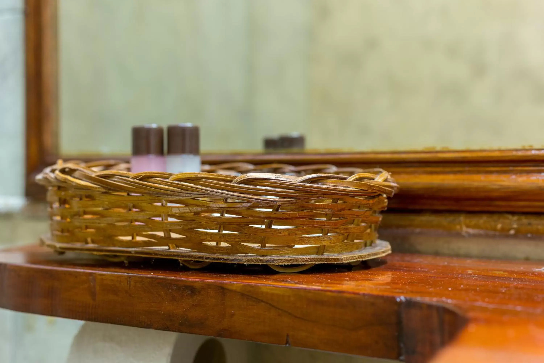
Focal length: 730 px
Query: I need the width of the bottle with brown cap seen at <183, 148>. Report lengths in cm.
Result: approximately 2.9 cm
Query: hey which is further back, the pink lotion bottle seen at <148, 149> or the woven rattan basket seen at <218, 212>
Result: the pink lotion bottle
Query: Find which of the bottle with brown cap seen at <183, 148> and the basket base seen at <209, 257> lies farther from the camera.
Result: the bottle with brown cap
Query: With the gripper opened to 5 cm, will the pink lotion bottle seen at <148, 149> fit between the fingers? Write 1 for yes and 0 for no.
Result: 1
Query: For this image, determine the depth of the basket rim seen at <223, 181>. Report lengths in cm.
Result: approximately 53.3 cm
